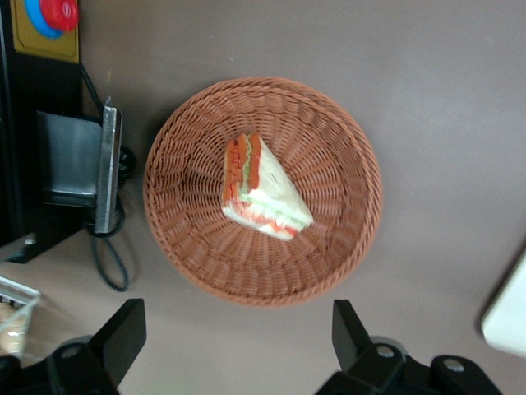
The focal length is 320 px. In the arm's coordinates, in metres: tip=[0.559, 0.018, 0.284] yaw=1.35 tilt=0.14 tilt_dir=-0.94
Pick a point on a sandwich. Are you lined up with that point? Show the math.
Sandwich: pixel (262, 190)
Where the gripper would land: (267, 208)
Error right in the image ≈ -0.004 m
Error up in the image ≈ 0.023 m
Image right, in the arm's axes = (cos(yaw), sin(yaw)) = (cos(1.35), sin(1.35)) = (0.219, 0.976)
Image up, in the arm's axes = (-sin(yaw), cos(yaw)) = (-0.976, 0.219)
Move = error right · image right + error up · image up = -0.004 · (0.219, 0.976) + 0.023 · (-0.976, 0.219) = (-0.023, 0.001) m
Target = tip + move = (0.559, 0.018) + (-0.023, 0.001) = (0.536, 0.019) m
Length of the move = √((-0.023)² + 0.001²) = 0.023 m
Lined up (within 0.02 m)? 0.023 ≥ 0.02, so no
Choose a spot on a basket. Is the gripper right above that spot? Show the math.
Basket: pixel (345, 164)
Where the gripper would land: (267, 208)
Error right in the image ≈ 0.090 m
Error up in the image ≈ 0.032 m
Image right, in the arm's axes = (cos(yaw), sin(yaw)) = (cos(1.35), sin(1.35)) = (0.219, 0.976)
Image up, in the arm's axes = (-sin(yaw), cos(yaw)) = (-0.976, 0.219)
Move = error right · image right + error up · image up = 0.090 · (0.219, 0.976) + 0.032 · (-0.976, 0.219) = (-0.012, 0.095) m
Target = tip + move = (0.559, 0.018) + (-0.012, 0.095) = (0.547, 0.113) m
Length of the move = √((-0.012)² + 0.095²) = 0.096 m
Lined up (within 0.02 m)? 0.096 ≥ 0.02, so no
